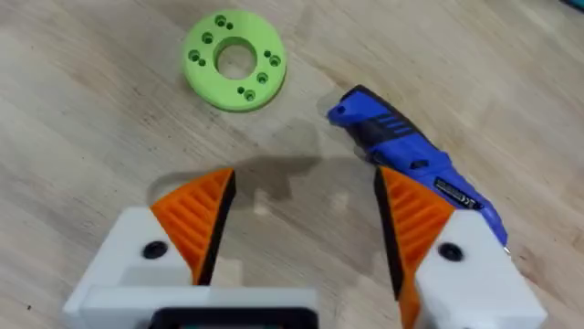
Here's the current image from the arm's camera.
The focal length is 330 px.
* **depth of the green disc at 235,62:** 30.7 cm
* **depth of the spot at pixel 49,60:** 28.8 cm
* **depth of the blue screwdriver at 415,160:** 29.1 cm
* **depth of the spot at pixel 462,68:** 34.0 cm
